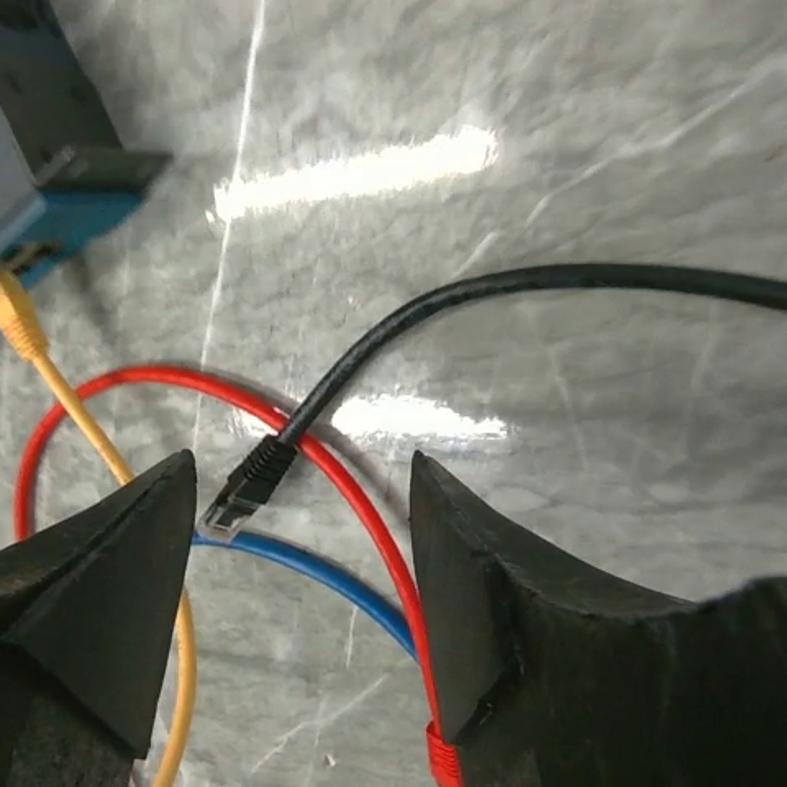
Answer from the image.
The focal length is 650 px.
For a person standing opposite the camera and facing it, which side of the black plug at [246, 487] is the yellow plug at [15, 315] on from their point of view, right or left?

right

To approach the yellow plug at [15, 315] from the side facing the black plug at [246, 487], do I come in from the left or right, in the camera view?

right

